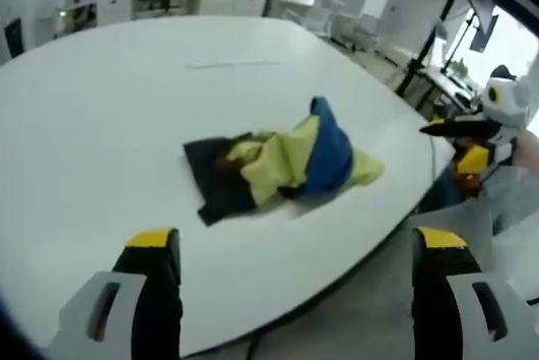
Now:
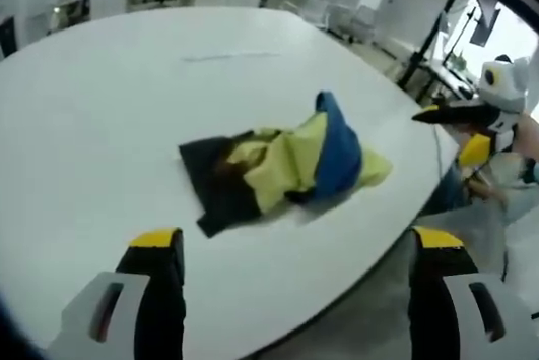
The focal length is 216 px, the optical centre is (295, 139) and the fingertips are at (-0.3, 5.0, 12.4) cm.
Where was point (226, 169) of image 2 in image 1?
[225, 165]
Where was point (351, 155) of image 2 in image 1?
[342, 154]
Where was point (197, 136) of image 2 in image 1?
[200, 136]
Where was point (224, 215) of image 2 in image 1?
[223, 205]
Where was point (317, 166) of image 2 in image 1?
[308, 163]
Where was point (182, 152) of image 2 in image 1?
[186, 149]
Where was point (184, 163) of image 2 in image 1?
[187, 159]
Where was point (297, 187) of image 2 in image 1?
[290, 183]
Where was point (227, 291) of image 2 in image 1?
[223, 275]
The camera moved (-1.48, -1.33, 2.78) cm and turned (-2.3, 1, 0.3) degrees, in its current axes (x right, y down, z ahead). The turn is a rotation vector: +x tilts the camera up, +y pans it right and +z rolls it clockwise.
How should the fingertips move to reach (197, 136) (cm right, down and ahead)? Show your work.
Same point in image 1: (200, 136)
Lens distortion: small
Corrected for the turn = (200, 136) rotated by (2.3, -1, -0.3) degrees = (195, 128)
Disparity in y = 128 - 136 = -8 px, too small to triangulate
Depth ≈ 32.4 cm
Right of the camera ≈ -15.8 cm
Down from the camera ≈ -0.5 cm
Offset = (right, down, depth) - fingertips = (-15.8, -0.5, 32.4) - (-0.3, 5.0, 12.4) = (-15.5, -5.5, 20.0) cm
Between the fingers? no
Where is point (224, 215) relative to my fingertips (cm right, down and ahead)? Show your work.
Same point in image 1: (223, 205)
Lens distortion: small
Corrected for the turn = (223, 205) rotated by (2.3, -1, -0.3) degrees = (220, 196)
Disparity in y = 196 - 215 = -19 px
Pixels from centre = 196 - 139 = 57 px
Depth = (focal length · move down - pixels from centre · move ahead) / disparity = (216 · (-1.33) - 57 · 2.78) / (-19) = (-287.28 - 158.46) / (-19) = -445.74 / (-19) = 23.5 cm
Right of the camera ≈ -8.3 cm
Down from the camera ≈ 8.8 cm
Offset = (right, down, depth) - fingertips = (-8.3, 8.8, 23.5) - (-0.3, 5.0, 12.4) = (-8.0, 3.8, 11.1) cm
Between the fingers? no
